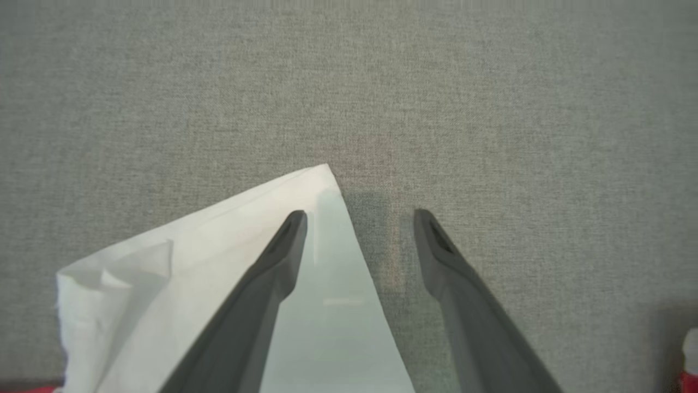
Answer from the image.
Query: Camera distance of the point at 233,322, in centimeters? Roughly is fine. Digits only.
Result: 6
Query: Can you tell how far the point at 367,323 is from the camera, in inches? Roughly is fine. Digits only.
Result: 5
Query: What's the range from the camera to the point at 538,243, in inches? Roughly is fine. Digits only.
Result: 6
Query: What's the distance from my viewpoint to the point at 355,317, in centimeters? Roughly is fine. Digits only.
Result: 13
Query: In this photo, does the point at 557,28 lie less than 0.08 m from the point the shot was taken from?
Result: no
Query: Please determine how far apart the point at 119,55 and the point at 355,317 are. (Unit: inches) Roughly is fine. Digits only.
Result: 7
